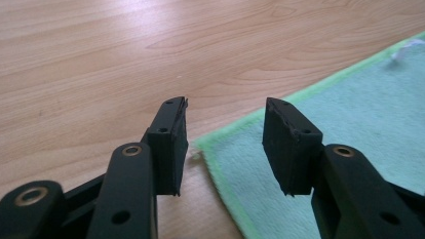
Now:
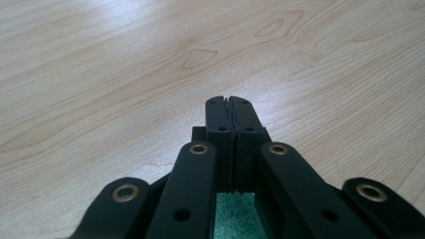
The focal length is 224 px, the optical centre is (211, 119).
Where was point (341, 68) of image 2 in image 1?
[392, 29]
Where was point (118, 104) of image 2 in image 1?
[229, 31]
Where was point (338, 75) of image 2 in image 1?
[391, 33]
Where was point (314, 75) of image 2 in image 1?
[372, 31]
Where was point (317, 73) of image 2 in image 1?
[374, 30]
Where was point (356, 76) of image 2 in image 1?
[406, 36]
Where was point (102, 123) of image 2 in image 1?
[219, 41]
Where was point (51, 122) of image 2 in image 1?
[184, 36]
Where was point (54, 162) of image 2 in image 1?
[190, 59]
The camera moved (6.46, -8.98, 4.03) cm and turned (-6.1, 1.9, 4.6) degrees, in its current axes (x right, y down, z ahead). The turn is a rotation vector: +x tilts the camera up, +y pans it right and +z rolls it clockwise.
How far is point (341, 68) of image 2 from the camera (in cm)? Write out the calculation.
In image 1: (392, 29)
Lens distortion: small
Without the rotation = (392, 29) rotated by (6.1, -1.9, -4.6) degrees = (380, -12)
Shift in y = -12 − 68 = -80 px
Pixels from centre = -12 − 119 = -131 px
Depth = (focal length × move down − pixels from centre × move ahead) ÷ shift = (224 × (-8.98) − (-131) × 4.03) ÷ (-80) = (-2011.52 − (-527.93)) ÷ (-80) = -1483.59 ÷ (-80) = 18.5 cm
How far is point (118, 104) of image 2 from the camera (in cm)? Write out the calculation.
In image 1: (229, 31)
Lens distortion: small
Without the rotation = (229, 31) rotated by (6.1, -1.9, -4.6) degrees = (214, 1)
Shift in y = 1 − 104 = -103 px
Pixels from centre = 1 − 119 = -118 px
Depth = (focal length × move down − pixels from centre × move ahead) ÷ shift = (224 × (-8.98) − (-118) × 4.03) ÷ (-103) = (-2011.52 − (-475.54)) ÷ (-103) = -1535.98 ÷ (-103) = 14.9 cm
